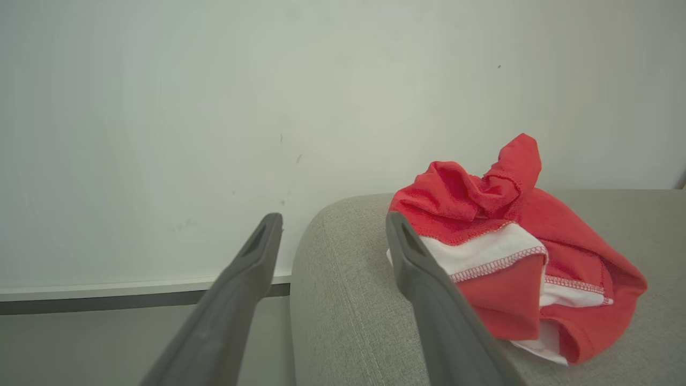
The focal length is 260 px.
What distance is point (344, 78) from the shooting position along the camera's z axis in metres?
0.440

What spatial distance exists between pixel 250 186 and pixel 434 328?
1.554 feet

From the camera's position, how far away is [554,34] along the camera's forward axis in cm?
46.4

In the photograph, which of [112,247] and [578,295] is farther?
[112,247]

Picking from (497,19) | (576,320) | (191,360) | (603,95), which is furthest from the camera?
(603,95)

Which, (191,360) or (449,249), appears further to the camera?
(449,249)

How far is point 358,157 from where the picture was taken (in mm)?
513

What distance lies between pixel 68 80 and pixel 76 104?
32 mm

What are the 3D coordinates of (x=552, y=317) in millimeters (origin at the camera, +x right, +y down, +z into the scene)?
(134, 68, 165)

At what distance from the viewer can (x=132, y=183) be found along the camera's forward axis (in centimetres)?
44.3

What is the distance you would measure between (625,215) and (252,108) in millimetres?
623

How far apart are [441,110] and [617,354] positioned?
44.3 cm

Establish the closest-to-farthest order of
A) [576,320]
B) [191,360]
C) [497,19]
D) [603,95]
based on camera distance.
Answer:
1. [191,360]
2. [576,320]
3. [497,19]
4. [603,95]

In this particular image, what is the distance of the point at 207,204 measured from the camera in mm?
490

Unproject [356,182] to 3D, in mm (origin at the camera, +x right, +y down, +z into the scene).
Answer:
(26, -60, 537)

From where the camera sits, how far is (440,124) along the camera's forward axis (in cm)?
51.5

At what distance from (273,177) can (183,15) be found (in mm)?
265

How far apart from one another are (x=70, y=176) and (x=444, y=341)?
1.945ft

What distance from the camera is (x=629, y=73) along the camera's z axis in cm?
53.3

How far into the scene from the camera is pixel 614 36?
0.482m

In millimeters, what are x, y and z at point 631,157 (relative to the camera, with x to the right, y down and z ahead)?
(755, -142, 660)

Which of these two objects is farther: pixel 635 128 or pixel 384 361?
pixel 635 128

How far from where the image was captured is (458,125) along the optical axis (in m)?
0.524
